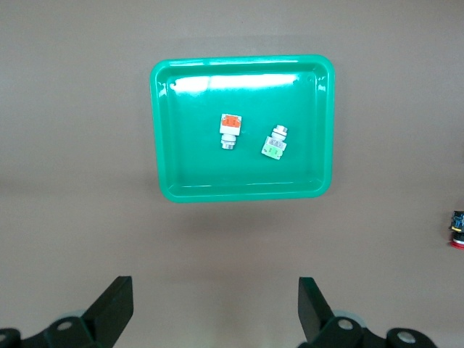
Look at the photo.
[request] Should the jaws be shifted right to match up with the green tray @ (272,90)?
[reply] Yes
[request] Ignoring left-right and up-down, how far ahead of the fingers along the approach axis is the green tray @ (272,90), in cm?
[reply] 38.7
